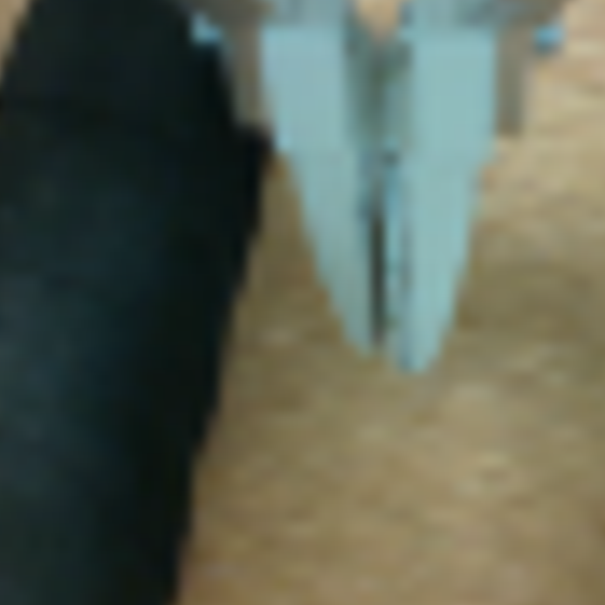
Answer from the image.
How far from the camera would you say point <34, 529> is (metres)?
Estimated at 0.265 m.
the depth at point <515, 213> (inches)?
Somewhere near 12.8 in.
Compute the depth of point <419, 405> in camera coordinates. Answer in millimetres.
Looks like 306 mm.
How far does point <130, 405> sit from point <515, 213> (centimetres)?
The distance is about 9.9 cm.
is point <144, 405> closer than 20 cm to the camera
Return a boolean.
false
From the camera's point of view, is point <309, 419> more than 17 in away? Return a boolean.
false
